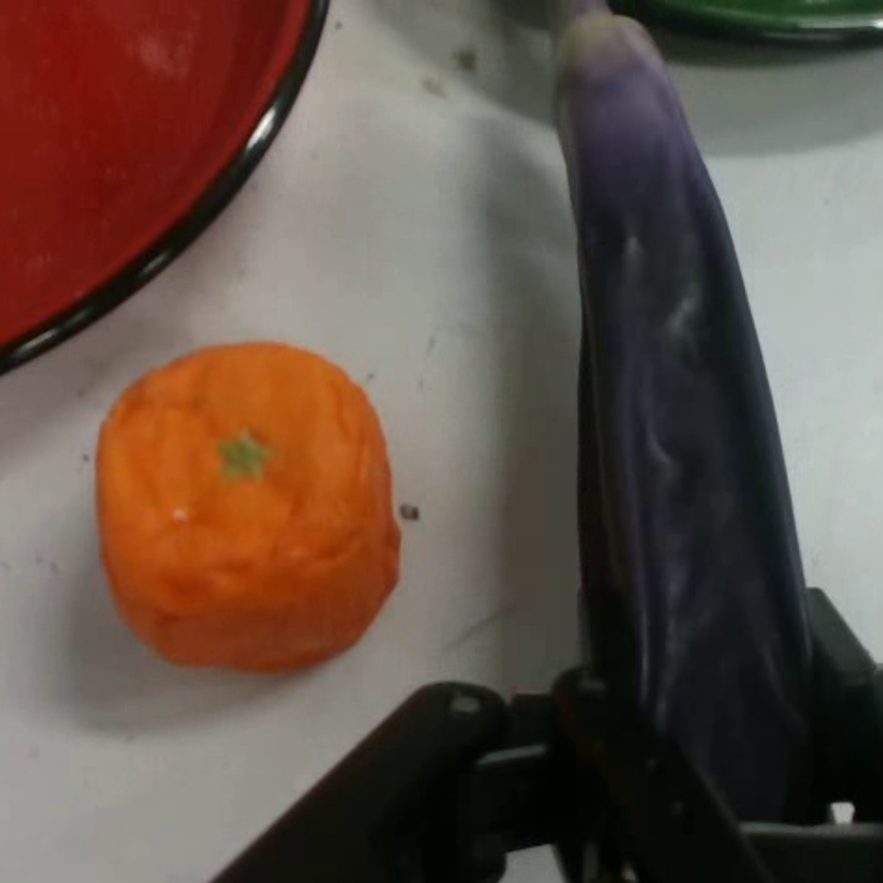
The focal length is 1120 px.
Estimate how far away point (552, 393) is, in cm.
25.3
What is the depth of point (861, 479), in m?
0.249
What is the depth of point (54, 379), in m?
0.249
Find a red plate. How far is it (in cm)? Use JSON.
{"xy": [92, 129], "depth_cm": 26.8}
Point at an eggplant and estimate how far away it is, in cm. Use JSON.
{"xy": [692, 563], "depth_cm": 16.4}
